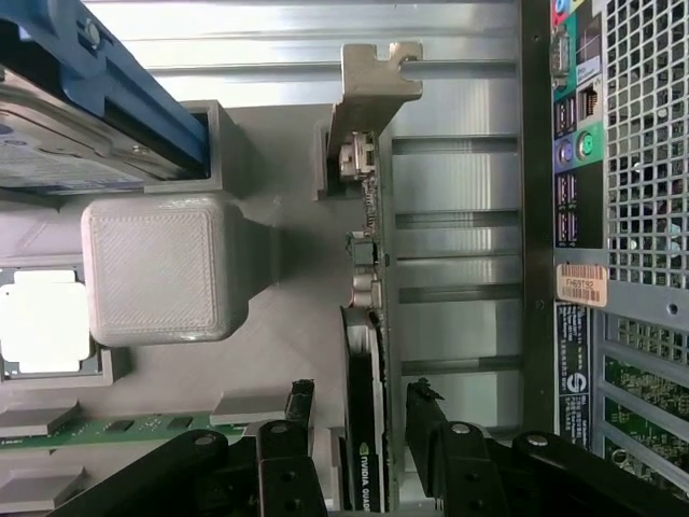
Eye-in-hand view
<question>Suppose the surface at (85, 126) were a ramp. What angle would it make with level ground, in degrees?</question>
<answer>89</answer>
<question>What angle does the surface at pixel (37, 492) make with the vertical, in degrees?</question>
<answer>4</answer>
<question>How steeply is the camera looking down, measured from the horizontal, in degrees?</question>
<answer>85</answer>
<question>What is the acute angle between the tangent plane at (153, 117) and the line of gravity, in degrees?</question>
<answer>2</answer>
